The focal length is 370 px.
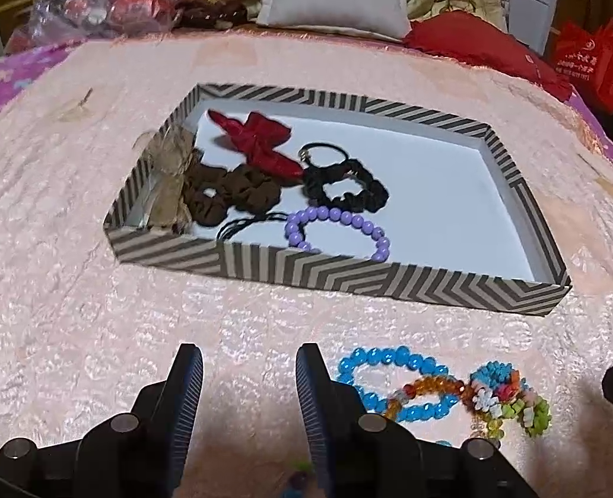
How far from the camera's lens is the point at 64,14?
0.617 metres

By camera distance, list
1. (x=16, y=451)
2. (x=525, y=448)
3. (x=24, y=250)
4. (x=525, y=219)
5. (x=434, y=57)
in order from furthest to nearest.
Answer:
(x=434, y=57) > (x=525, y=219) > (x=24, y=250) > (x=525, y=448) > (x=16, y=451)

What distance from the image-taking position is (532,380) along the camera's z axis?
0.202m

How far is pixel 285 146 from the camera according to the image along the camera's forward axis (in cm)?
34.1

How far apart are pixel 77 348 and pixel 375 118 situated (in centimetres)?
34.8

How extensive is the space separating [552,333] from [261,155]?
270 millimetres

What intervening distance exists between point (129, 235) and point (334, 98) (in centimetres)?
25.7

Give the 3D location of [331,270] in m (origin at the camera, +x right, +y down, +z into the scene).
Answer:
(0.015, 0.013, 0.216)

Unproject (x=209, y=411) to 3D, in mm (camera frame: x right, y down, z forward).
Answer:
(-49, 86, 174)

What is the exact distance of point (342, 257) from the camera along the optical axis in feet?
0.675

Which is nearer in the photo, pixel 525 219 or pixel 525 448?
pixel 525 448

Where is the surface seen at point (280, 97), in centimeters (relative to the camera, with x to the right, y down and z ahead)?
(-2.3, -16.0, 36.2)

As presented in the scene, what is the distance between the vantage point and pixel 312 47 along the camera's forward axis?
58.1 centimetres

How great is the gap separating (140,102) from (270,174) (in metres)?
0.245

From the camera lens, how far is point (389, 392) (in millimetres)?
194

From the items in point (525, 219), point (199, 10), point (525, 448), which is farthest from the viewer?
point (199, 10)

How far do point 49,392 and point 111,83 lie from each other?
1.498 ft

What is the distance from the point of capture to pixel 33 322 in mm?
188

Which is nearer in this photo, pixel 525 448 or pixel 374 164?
pixel 525 448

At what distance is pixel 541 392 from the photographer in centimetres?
19.6

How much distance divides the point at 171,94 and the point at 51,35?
1.763 ft

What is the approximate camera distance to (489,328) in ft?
0.750

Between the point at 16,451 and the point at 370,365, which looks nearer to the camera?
the point at 16,451
